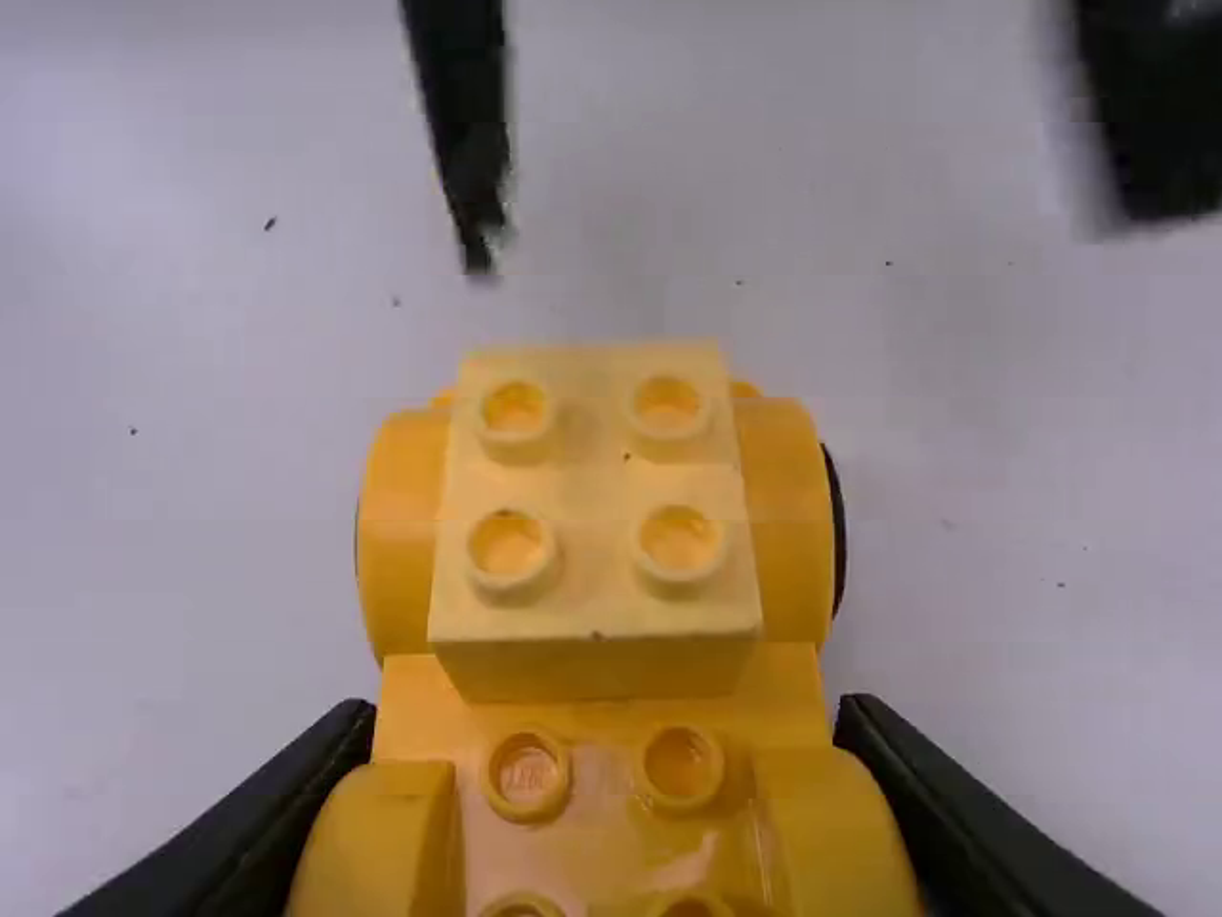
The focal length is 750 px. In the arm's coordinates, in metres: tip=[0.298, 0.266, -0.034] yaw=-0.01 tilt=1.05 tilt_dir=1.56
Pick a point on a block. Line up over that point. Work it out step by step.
Block: at (596, 562)
Going straight down, the gripper lands at: (618, 742)
Gap right in the picture ≈ -0.002 m
Gap up in the picture ≈ 0.009 m
Picture right, in the arm's axes = (cos(yaw), sin(yaw)) = (cos(-0.01), sin(-0.01)) = (1.000, -0.010)
Picture up, in the arm's axes = (-sin(yaw), cos(yaw)) = (0.010, 1.000)
Move = gap right * picture right + gap up * picture up = -0.002 * (1.000, -0.010) + 0.009 * (0.010, 1.000) = (-0.002, 0.009) m
Target = tip + move = (0.298, 0.266) + (-0.002, 0.009) = (0.296, 0.275) m
Length of the move = sqrt((-0.002)^2 + 0.009^2) = 0.009 m
Lined up to begin with (within 0.02 m)? 0.009 < 0.02, so yes
